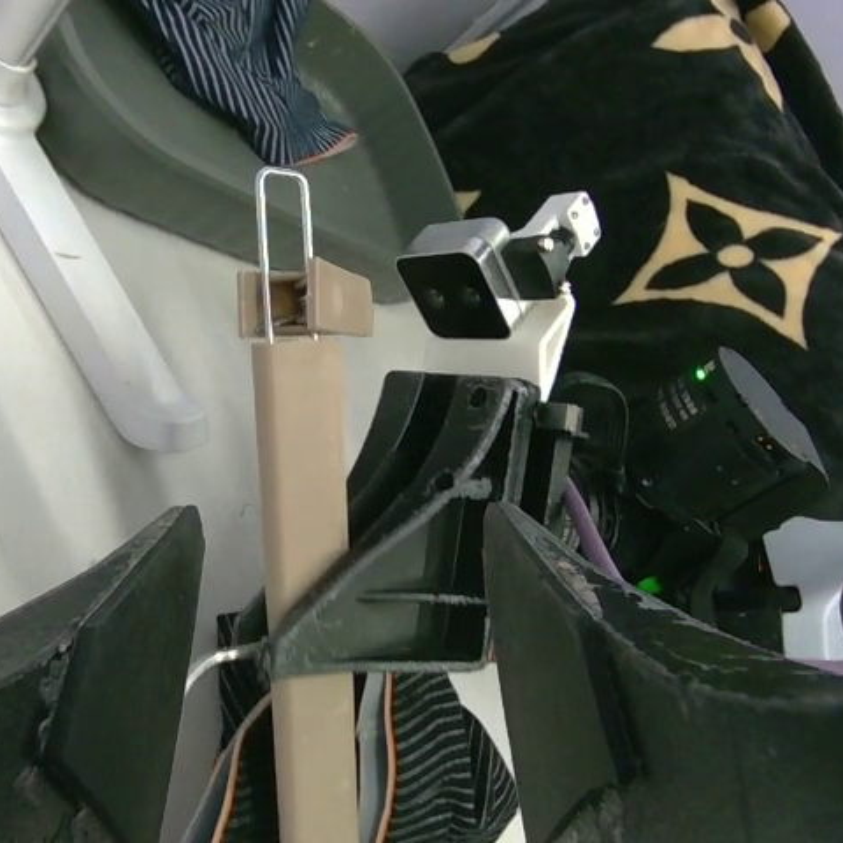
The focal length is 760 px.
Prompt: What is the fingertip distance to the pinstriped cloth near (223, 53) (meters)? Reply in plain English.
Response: The fingertips are 0.428 m from the pinstriped cloth near (223, 53).

